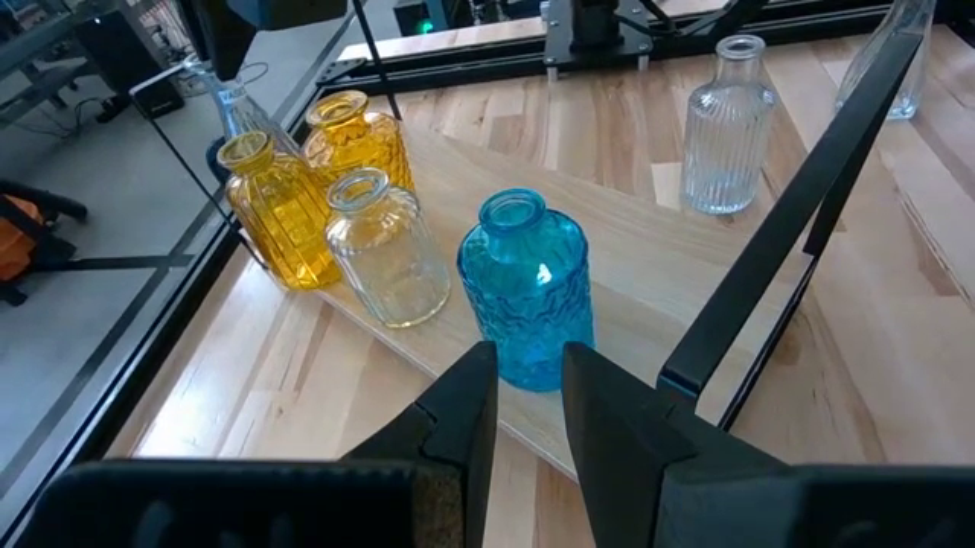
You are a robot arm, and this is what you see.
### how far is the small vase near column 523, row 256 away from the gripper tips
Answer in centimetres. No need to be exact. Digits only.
11

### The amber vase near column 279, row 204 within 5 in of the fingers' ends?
no

